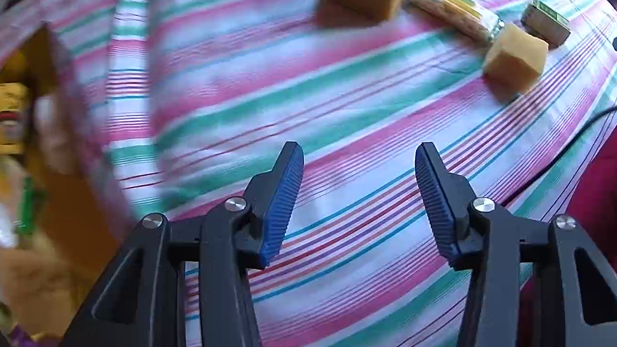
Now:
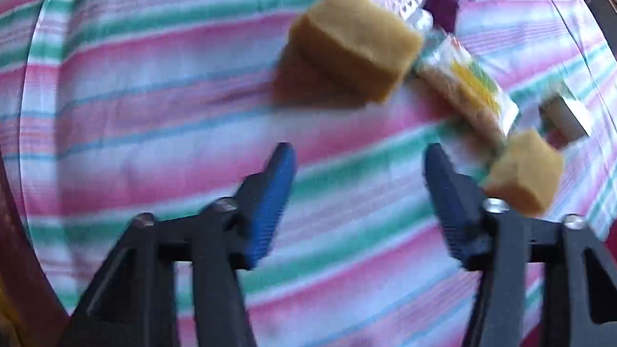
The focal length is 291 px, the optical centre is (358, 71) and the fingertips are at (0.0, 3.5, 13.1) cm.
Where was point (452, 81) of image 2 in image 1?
[438, 2]
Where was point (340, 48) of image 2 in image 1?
out of view
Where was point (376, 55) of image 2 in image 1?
out of view
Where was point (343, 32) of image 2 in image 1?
out of view
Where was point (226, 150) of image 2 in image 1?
[291, 56]
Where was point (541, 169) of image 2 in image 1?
[526, 45]
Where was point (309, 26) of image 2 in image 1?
out of view
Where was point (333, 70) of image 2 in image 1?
[352, 2]
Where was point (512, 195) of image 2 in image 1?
[506, 65]
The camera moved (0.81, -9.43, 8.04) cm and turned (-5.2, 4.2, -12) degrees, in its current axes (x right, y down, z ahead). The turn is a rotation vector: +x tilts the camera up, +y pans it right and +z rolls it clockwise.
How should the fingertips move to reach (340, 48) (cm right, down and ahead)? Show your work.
Match in image 1: out of view, so can't triangulate
Depth by eye ~ 17.2 cm
Right of the camera = (x - centre x) * depth / focal length = (340 - 358) * 17.2 / 291 = -1.1 cm
Down from the camera = (y - centre y) * depth / focal length = (48 - 71) * 17.2 / 291 = -1.4 cm
From the fingertips = (right, down, depth) - fingertips = (-1.1, -1.4, 17.2) - (0.0, 3.5, 13.1) = (-1.1, -4.9, 4.1) cm
Is that point where the fingertips would close? no
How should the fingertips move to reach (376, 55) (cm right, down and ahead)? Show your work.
Match in image 1: out of view, so can't triangulate
Depth by eye ~ 16.8 cm
Right of the camera = (x - centre x) * depth / focal length = (376 - 358) * 16.8 / 291 = 1.0 cm
Down from the camera = (y - centre y) * depth / focal length = (55 - 71) * 16.8 / 291 = -0.9 cm
From the fingertips = (right, down, depth) - fingertips = (1.0, -0.9, 16.8) - (0.0, 3.5, 13.1) = (1.0, -4.4, 3.7) cm
Is that point where the fingertips would close? no
